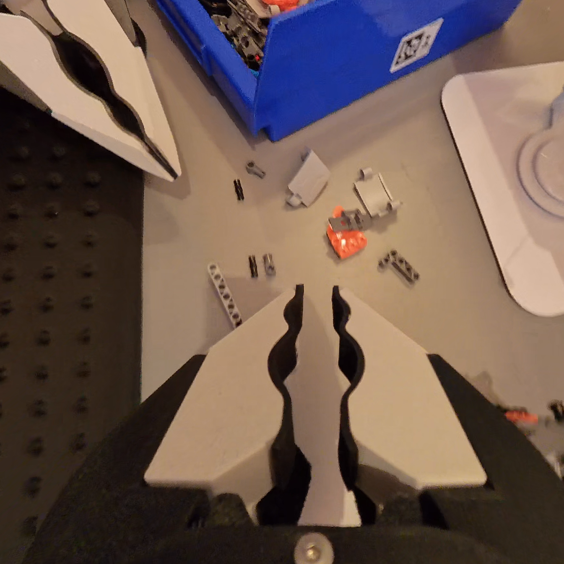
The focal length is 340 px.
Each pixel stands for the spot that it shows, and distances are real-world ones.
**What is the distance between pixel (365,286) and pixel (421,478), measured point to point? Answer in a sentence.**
The distance is about 20.2 centimetres.

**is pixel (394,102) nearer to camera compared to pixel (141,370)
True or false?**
false

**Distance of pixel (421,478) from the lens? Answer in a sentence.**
It's about 5.7 centimetres away.

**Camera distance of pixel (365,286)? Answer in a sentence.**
It's roughly 25.3 centimetres from the lens.

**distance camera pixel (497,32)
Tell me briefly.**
33.1 centimetres, roughly.

